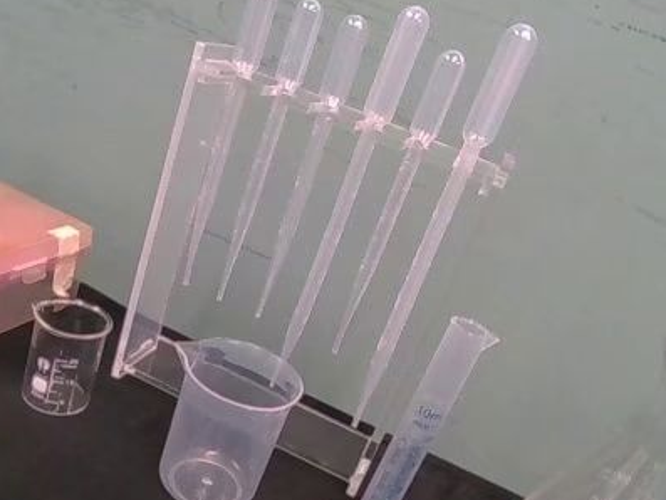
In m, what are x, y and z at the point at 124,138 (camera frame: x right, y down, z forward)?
(-0.224, -0.119, 0.712)

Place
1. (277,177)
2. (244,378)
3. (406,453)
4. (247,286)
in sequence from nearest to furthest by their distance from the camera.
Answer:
(406,453), (244,378), (277,177), (247,286)

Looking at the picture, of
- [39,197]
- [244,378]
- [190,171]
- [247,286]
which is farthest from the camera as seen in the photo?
[39,197]

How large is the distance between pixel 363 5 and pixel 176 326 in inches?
15.18

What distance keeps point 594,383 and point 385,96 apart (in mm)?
434

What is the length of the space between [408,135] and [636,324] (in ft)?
1.287

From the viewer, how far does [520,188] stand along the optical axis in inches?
24.15

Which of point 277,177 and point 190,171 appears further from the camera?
point 277,177

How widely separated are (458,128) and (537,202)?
0.317 ft

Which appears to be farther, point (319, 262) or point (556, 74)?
point (556, 74)

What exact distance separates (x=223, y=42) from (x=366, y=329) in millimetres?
313

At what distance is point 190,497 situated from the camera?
0.961 feet

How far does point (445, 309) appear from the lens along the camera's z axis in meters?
0.647

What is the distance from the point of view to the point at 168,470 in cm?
29.7

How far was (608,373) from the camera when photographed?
2.055 ft

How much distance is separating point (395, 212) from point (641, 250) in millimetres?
354

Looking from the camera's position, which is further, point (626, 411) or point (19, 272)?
point (626, 411)

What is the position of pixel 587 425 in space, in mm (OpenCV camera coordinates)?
(247, 171, 643)

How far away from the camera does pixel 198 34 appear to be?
66.4 centimetres

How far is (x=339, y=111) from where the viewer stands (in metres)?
0.328

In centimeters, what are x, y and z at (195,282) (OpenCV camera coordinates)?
(-15.0, 3.6, 71.3)

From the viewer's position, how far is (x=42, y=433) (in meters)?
0.306

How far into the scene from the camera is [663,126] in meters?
0.571
